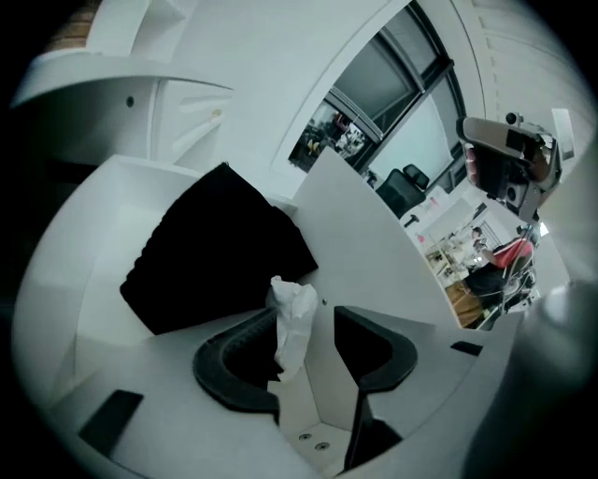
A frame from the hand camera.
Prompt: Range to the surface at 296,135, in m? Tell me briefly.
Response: The range from the camera to the surface at 296,135 is 0.935 meters.

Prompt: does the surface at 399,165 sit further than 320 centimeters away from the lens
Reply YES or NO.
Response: NO

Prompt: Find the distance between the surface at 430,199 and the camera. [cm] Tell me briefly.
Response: The surface at 430,199 appears at a camera distance of 190.7 centimeters.

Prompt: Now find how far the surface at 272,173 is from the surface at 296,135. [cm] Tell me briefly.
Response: The 3D distance between the surface at 296,135 and the surface at 272,173 comes to 37.3 centimeters.

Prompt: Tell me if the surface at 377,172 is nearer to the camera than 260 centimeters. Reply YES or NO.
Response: YES

